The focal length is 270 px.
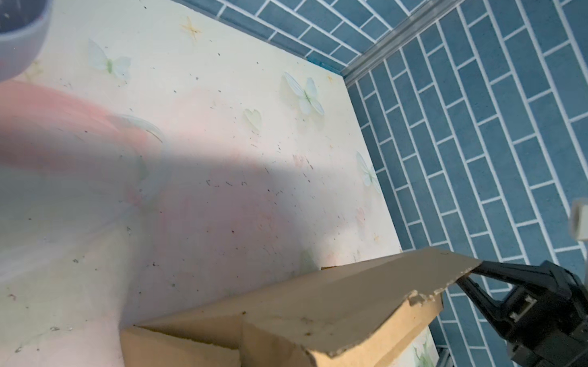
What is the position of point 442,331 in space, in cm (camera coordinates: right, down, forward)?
(39.0, 36.9, 70.2)

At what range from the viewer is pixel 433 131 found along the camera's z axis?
71.4 cm

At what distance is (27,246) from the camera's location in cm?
18.1

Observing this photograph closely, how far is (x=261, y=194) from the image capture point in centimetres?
38.5

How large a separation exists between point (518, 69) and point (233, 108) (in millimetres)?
588

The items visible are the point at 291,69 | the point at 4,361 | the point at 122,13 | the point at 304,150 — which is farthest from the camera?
the point at 291,69

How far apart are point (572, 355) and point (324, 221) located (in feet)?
1.040

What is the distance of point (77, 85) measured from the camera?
0.835 feet

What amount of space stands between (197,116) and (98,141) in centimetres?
12.7

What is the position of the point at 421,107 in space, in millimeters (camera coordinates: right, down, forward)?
(310, -166, 730)

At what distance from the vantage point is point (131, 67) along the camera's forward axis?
30.7cm

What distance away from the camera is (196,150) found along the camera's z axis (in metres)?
0.329

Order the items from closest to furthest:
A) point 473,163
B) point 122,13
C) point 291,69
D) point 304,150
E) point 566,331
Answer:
point 566,331 < point 122,13 < point 304,150 < point 291,69 < point 473,163

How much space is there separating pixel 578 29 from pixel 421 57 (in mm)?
253

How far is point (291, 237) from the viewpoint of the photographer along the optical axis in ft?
1.310

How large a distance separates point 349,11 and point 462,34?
0.267 metres

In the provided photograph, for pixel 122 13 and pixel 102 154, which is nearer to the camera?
pixel 102 154

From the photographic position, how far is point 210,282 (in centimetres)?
27.6

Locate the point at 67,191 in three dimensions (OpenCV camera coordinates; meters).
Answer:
(-0.191, 0.006, 0.214)

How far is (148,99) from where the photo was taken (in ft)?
1.006

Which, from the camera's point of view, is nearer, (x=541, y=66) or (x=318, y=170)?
(x=318, y=170)

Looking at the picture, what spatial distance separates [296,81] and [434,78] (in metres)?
0.354

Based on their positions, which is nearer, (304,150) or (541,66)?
(304,150)
